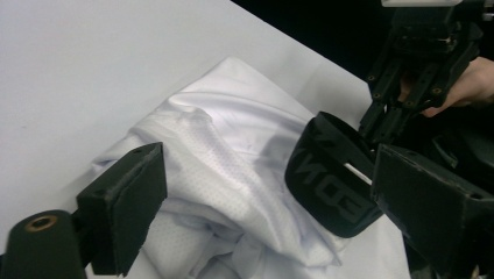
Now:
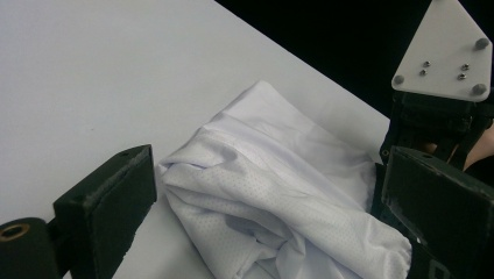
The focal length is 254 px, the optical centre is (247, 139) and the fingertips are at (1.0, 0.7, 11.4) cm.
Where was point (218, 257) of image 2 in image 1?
[166, 259]
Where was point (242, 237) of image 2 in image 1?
[195, 234]
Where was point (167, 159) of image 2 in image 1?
[103, 156]
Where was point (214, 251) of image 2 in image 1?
[162, 253]
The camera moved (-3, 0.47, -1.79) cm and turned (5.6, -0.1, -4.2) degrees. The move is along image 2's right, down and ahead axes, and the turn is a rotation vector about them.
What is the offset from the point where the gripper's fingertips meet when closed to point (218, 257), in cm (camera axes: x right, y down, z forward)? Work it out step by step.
In image 1: (166, 259)
Lens distortion: small
Corrected for the turn = (166, 259) rotated by (-5.6, 0.1, 4.2) degrees = (152, 284)
Disparity in x = 152 - 218 = -66 px
Pixels from centre = 152 - 247 = -95 px
Depth = (focal length · move right - pixels from centre · move ahead) / disparity = (254 · (-3) - (-95) · (-1.79)) / (-66) = (-762 - 170.05) / (-66) = -932.05 / (-66) = 14.1 cm
Right of the camera = (x - centre x) · depth / focal length = (218 - 247) · 14.1 / 254 = -1.6 cm
Down from the camera = (y - centre y) · depth / focal length = (257 - 139) · 14.1 / 254 = 6.6 cm
From the fingertips = (right, down, depth) - fingertips = (-1.6, 6.6, 14.1) - (1.0, 0.7, 11.4) = (-2.6, 5.9, 2.7) cm
Is that point where the fingertips would close? no
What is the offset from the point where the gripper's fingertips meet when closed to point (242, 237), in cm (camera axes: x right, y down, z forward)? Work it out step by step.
In image 1: (195, 234)
Lens distortion: small
Corrected for the turn = (195, 234) rotated by (-5.6, 0.1, 4.2) degrees = (185, 259)
Disparity in x = 185 - 242 = -57 px
Pixels from centre = 185 - 247 = -62 px
Depth = (focal length · move right - pixels from centre · move ahead) / disparity = (254 · (-3) - (-62) · (-1.79)) / (-57) = (-762 - 110.98) / (-57) = -872.98 / (-57) = 15.3 cm
Right of the camera = (x - centre x) · depth / focal length = (242 - 247) · 15.3 / 254 = -0.3 cm
Down from the camera = (y - centre y) · depth / focal length = (237 - 139) · 15.3 / 254 = 5.9 cm
From the fingertips = (right, down, depth) - fingertips = (-0.3, 5.9, 15.3) - (1.0, 0.7, 11.4) = (-1.3, 5.2, 3.9) cm
Is that point where the fingertips would close? no
